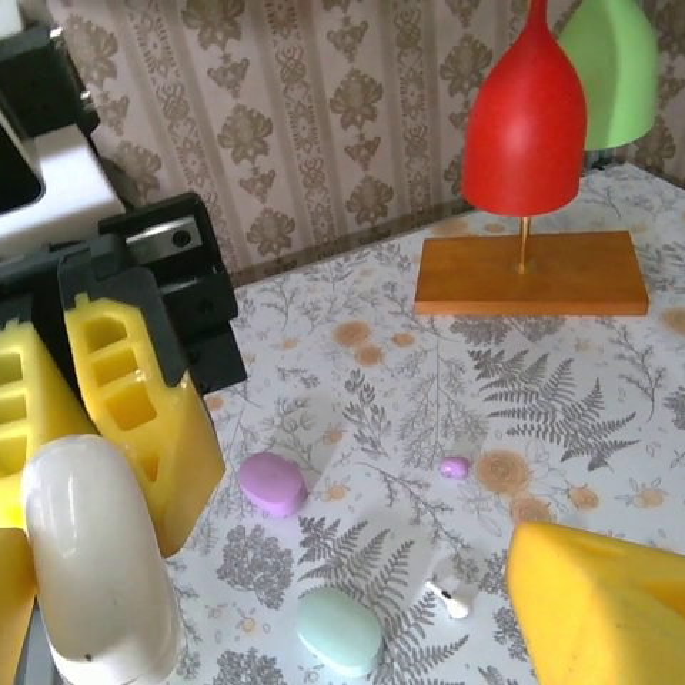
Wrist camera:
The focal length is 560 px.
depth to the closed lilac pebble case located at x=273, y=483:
445 mm
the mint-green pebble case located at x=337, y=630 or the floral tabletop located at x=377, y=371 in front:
The mint-green pebble case
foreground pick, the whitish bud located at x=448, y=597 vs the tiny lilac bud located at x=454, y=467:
The whitish bud
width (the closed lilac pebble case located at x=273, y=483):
60 mm
